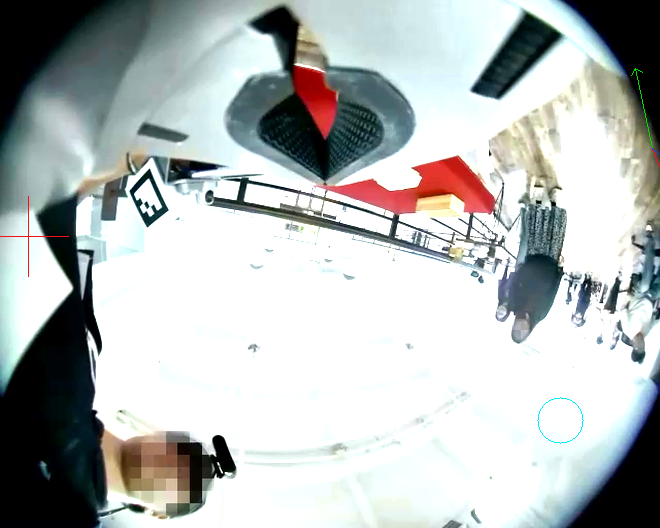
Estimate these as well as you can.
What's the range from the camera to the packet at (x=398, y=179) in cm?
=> 53 centimeters
